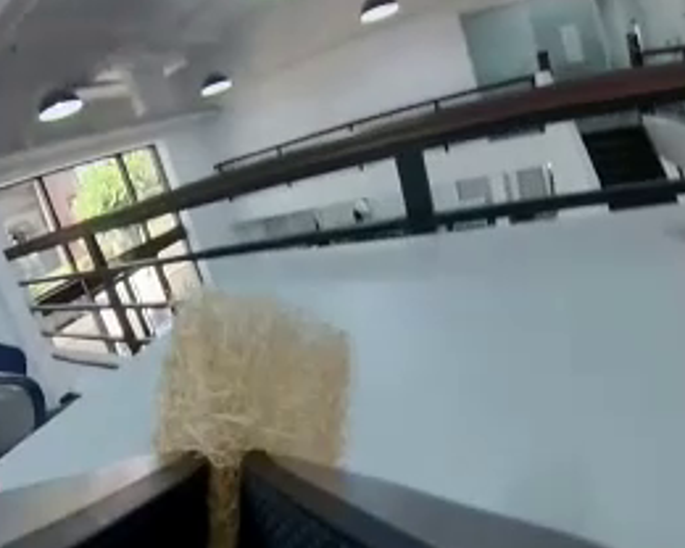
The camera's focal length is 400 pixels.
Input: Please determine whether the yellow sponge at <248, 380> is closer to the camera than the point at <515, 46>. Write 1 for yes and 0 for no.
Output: 1
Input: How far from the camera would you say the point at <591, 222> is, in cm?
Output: Approximately 71.2 cm
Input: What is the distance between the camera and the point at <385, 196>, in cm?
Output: Approximately 650.8 cm
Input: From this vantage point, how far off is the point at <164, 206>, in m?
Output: Approximately 1.244 m
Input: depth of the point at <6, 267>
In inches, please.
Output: Approximately 66.5 in
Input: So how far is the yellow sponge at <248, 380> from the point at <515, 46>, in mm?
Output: Approximately 6943 mm
